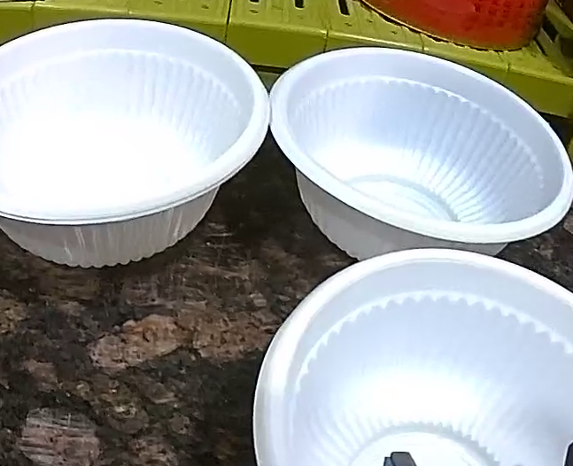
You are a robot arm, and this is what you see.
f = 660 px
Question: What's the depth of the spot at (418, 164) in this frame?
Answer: around 12.8 in

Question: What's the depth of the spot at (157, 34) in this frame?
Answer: around 11.1 in

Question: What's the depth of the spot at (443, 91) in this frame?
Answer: around 12.3 in

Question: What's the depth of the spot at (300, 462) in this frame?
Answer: around 6.5 in

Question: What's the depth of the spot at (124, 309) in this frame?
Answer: around 9.7 in

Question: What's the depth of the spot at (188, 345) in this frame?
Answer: around 9.4 in

